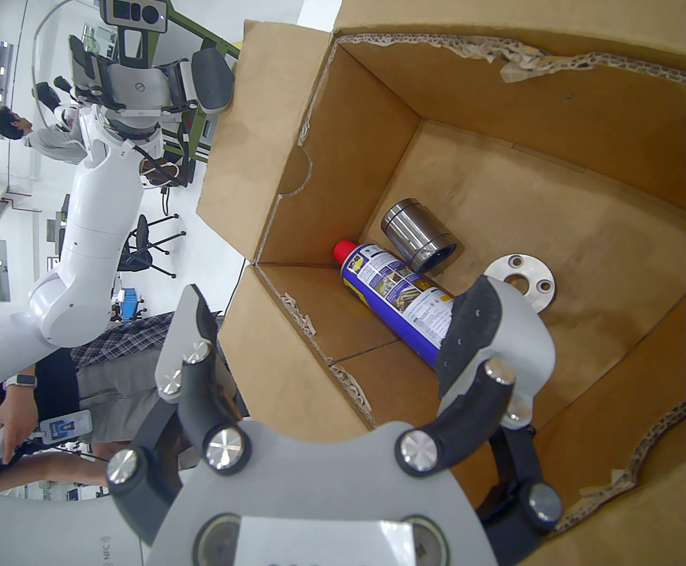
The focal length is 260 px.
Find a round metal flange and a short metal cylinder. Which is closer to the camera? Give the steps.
Round metal flange: at (522, 282), depth ≈ 22.1 cm
Short metal cylinder: at (420, 236), depth ≈ 25.6 cm
Comparison: 22.1 < 25.6
Closer: round metal flange
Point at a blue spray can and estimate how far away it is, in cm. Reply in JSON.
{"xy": [399, 296], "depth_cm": 25.8}
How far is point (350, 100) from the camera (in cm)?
23.6
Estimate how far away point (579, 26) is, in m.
0.088
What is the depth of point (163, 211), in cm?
306.9
